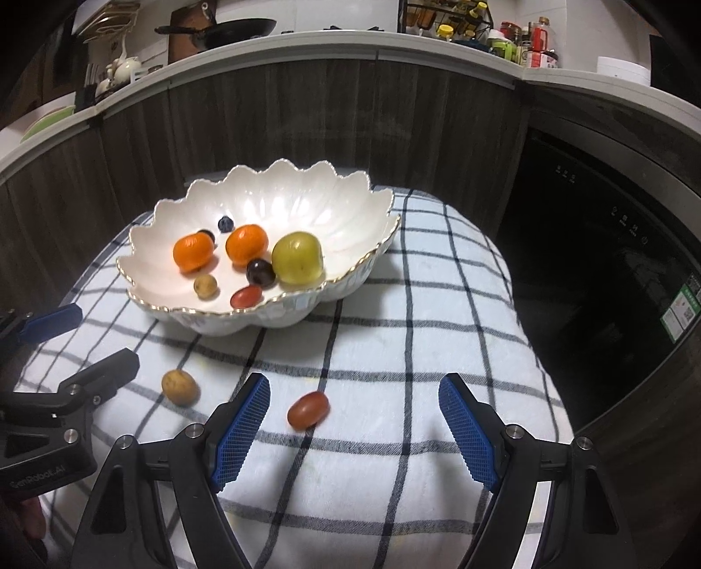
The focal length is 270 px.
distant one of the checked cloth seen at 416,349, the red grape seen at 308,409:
The checked cloth
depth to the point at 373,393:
0.178 metres
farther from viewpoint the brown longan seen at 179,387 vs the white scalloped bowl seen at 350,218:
The white scalloped bowl
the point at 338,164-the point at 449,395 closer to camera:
The point at 449,395
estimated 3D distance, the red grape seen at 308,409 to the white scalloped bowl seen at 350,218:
0.218 metres
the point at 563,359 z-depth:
0.416 metres
